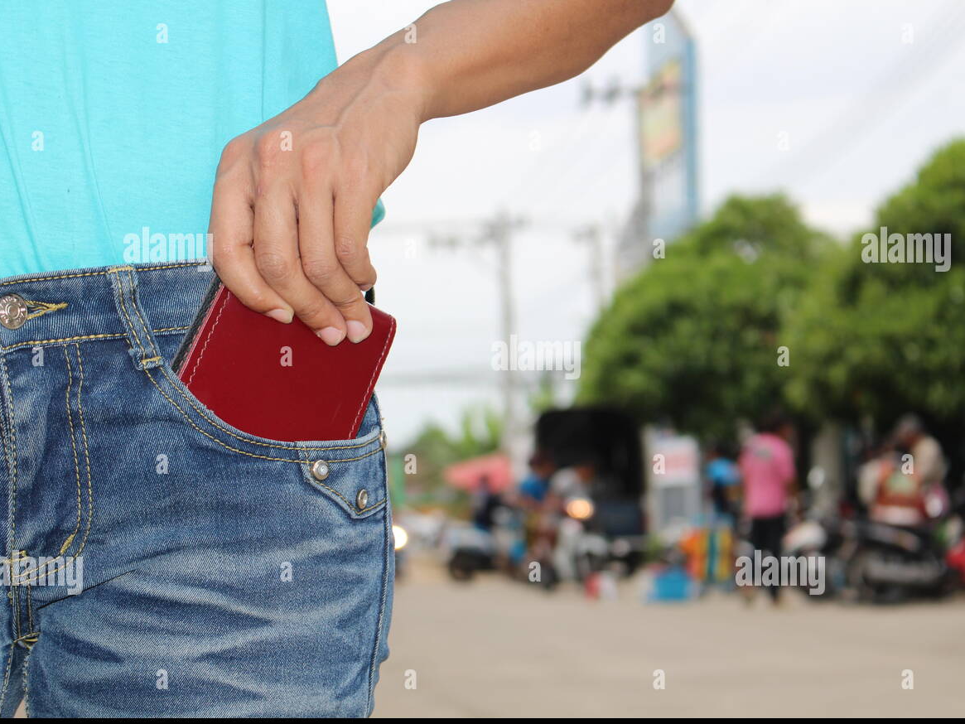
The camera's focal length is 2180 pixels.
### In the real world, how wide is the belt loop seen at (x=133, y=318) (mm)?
Approximately 10 mm.

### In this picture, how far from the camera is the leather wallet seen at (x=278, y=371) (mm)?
Approximately 1032 mm.

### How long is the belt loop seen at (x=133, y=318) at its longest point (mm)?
Roughly 50 mm at its longest.

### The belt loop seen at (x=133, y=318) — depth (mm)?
Depth: 1032 mm.

